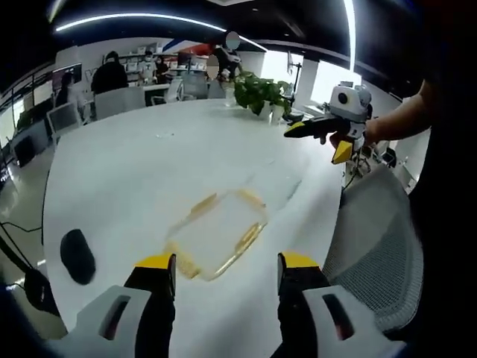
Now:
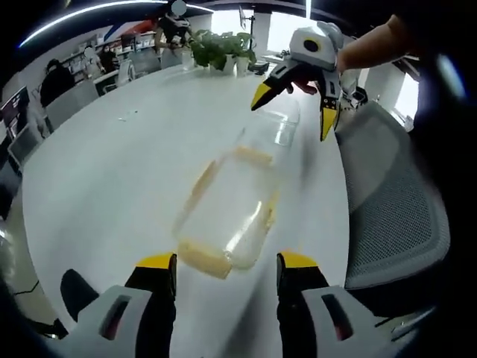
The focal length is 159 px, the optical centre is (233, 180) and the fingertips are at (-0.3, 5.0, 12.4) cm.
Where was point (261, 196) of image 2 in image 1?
[244, 230]
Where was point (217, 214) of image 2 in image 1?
[205, 233]
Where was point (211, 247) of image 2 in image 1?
[190, 254]
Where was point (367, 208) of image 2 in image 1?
[344, 278]
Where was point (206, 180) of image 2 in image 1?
[205, 207]
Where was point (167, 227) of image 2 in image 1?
[160, 234]
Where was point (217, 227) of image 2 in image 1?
[200, 243]
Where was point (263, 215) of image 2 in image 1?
[238, 244]
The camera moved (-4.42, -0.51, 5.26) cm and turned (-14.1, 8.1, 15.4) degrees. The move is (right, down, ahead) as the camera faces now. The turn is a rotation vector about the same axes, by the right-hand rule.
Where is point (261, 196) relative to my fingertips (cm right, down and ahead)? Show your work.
Same point in image 1: (244, 230)
Lens distortion: small
Without the rotation = (244, 230) rotated by (14.1, -8.1, -15.4) degrees = (229, 188)
Parallax in x = 229 − 261 = -32 px
Pixels from centre = 229 − 233 = -4 px
Depth = (focal length × move right − pixels from centre × move ahead) ÷ parallax = (159 × (-4.42) − (-4) × 5.26) ÷ (-32) = (-702.78 − (-21.04)) ÷ (-32) = -681.74 ÷ (-32) = 21.3 cm
Right of the camera = (x − centre x) × depth ÷ focal length = (261 − 233) × 21.3 ÷ 159 = 3.8 cm
Down from the camera = (y − centre y) × depth ÷ focal length = (196 − 180) × 21.3 ÷ 159 = 2.1 cm
From the fingertips = (right, down, depth) − fingertips = (3.8, 2.1, 21.3) − (-0.3, 5.0, 12.4) = (4.1, -2.9, 8.9) cm
Would closing now pinch that exact spot? no
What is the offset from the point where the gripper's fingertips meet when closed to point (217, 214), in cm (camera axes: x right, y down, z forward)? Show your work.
Same point in image 1: (205, 233)
Lens distortion: small
Without the rotation = (205, 233) rotated by (14.1, -8.1, -15.4) degrees = (193, 202)
Parallax in x = 193 − 217 = -24 px
Pixels from centre = 193 − 233 = -40 px
Depth = (focal length × move right − pixels from centre × move ahead) ÷ parallax = (159 × (-4.42) − (-40) × 5.26) ÷ (-24) = (-702.78 − (-210.4)) ÷ (-24) = -492.38 ÷ (-24) = 20.5 cm
Right of the camera = (x − centre x) × depth ÷ focal length = (217 − 233) × 20.5 ÷ 159 = -2.1 cm
Down from the camera = (y − centre y) × depth ÷ focal length = (214 − 180) × 20.5 ÷ 159 = 4.4 cm
From the fingertips = (right, down, depth) − fingertips = (-2.1, 4.4, 20.5) − (-0.3, 5.0, 12.4) = (-1.8, -0.6, 8.1) cm
Would closing now pinch that exact spot? no
